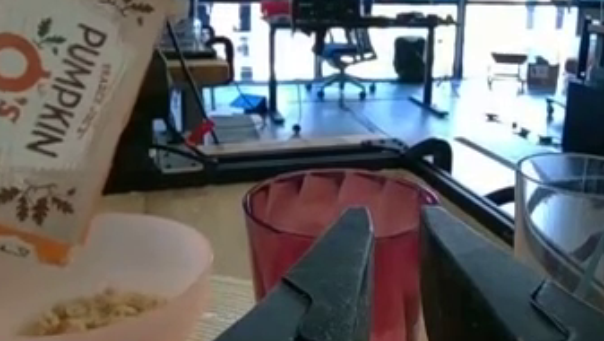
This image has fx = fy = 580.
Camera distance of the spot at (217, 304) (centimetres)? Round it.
42 centimetres
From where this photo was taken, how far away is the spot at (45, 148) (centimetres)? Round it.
36 centimetres
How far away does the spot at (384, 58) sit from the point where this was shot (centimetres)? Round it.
481 centimetres
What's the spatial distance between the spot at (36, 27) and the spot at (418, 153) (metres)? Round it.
0.53 metres
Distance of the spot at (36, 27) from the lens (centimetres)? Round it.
36 centimetres
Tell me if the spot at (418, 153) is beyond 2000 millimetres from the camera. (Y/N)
N
